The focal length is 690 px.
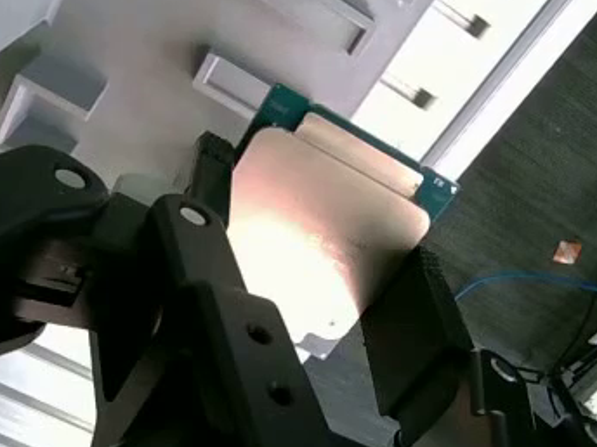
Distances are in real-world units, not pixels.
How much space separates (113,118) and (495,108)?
0.18 metres

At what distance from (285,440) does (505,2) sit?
0.968ft

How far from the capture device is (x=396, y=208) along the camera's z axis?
151mm

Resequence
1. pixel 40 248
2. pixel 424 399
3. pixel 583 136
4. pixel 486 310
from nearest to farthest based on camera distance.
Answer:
pixel 40 248 → pixel 424 399 → pixel 583 136 → pixel 486 310

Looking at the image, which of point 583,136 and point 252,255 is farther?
point 583,136

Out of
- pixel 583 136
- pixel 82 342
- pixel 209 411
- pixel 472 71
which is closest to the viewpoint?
pixel 209 411

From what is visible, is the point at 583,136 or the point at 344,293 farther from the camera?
the point at 583,136

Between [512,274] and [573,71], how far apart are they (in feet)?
1.31

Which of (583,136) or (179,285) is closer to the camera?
(179,285)

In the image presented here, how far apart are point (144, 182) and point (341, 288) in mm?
52

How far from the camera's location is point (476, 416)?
0.347 feet

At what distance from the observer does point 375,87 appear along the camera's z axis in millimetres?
336

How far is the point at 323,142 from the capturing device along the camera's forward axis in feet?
0.51

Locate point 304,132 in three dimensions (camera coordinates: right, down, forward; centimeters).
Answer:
(0.1, -2.0, 15.4)

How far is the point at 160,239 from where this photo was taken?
0.10m

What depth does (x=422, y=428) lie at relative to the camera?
0.12 m

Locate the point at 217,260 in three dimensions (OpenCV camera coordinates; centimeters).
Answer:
(-1.2, 0.6, 10.3)

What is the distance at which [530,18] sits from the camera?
1.075 feet

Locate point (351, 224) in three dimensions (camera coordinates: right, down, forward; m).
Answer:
(0.011, 0.000, 0.150)

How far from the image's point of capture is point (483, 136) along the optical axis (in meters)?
0.35

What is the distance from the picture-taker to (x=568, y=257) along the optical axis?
1.37m

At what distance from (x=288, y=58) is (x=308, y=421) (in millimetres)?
261

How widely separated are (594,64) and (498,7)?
3.190 ft
